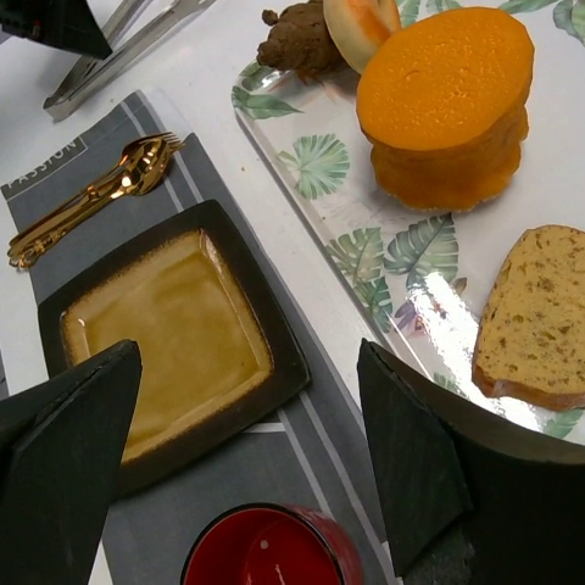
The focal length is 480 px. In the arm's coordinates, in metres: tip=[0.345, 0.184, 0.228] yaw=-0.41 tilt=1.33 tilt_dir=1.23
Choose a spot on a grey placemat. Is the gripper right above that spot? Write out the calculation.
Grey placemat: at (305, 456)
Spot straight below the gripper: (342, 444)
Offset right in the picture ≈ -0.028 m
Offset up in the picture ≈ -0.007 m
Picture right, in the arm's axes = (cos(yaw), sin(yaw)) = (cos(-0.41), sin(-0.41)) = (0.917, -0.399)
Picture up, in the arm's axes = (-sin(yaw), cos(yaw)) = (0.399, 0.917)
Move = offset right × picture right + offset up × picture up = -0.028 × (0.917, -0.399) + (-0.007) × (0.399, 0.917) = (-0.028, 0.005) m
Goal = tip + move = (0.345, 0.184) + (-0.028, 0.005) = (0.317, 0.189) m
Length of the move = √((-0.028)² + 0.005²) = 0.028 m
Lined up (within 0.02 m)? 0.028 ≥ 0.02, so no
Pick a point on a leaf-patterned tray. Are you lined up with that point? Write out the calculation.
Leaf-patterned tray: at (418, 271)
Spot straight below the gripper: (342, 444)
Offset right in the picture ≈ 0.065 m
Offset up in the picture ≈ 0.123 m
Picture right, in the arm's axes = (cos(yaw), sin(yaw)) = (cos(-0.41), sin(-0.41)) = (0.917, -0.399)
Picture up, in the arm's axes = (-sin(yaw), cos(yaw)) = (0.399, 0.917)
Move = offset right × picture right + offset up × picture up = 0.065 × (0.917, -0.399) + 0.123 × (0.399, 0.917) = (0.109, 0.087) m
Goal = tip + move = (0.345, 0.184) + (0.109, 0.087) = (0.454, 0.271) m
Length of the move = √(0.109² + 0.087²) = 0.139 m
Lined up (within 0.02 m)? 0.139 ≥ 0.02, so no
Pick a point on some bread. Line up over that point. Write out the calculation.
Bread: at (556, 323)
Spot straight below the gripper: (342, 444)
Offset right in the picture ≈ 0.140 m
Offset up in the picture ≈ 0.063 m
Picture right, in the arm's axes = (cos(yaw), sin(yaw)) = (cos(-0.41), sin(-0.41)) = (0.917, -0.399)
Picture up, in the arm's axes = (-sin(yaw), cos(yaw)) = (0.399, 0.917)
Move = offset right × picture right + offset up × picture up = 0.140 × (0.917, -0.399) + 0.063 × (0.399, 0.917) = (0.154, 0.002) m
Goal = tip + move = (0.345, 0.184) + (0.154, 0.002) = (0.499, 0.186) m
Length of the move = √(0.154² + 0.002²) = 0.154 m
Lined up already (within 0.02 m)? 0.154 ≥ 0.02, so no
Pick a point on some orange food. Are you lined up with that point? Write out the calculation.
Orange food: at (443, 90)
Spot straight below the gripper: (342, 444)
Offset right in the picture ≈ 0.092 m
Offset up in the picture ≈ 0.206 m
Picture right, in the arm's axes = (cos(yaw), sin(yaw)) = (cos(-0.41), sin(-0.41)) = (0.917, -0.399)
Picture up, in the arm's axes = (-sin(yaw), cos(yaw)) = (0.399, 0.917)
Move = offset right × picture right + offset up × picture up = 0.092 × (0.917, -0.399) + 0.206 × (0.399, 0.917) = (0.167, 0.152) m
Goal = tip + move = (0.345, 0.184) + (0.167, 0.152) = (0.512, 0.336) m
Length of the move = √(0.167² + 0.152²) = 0.226 m
Lined up (within 0.02 m)? 0.226 ≥ 0.02, so no
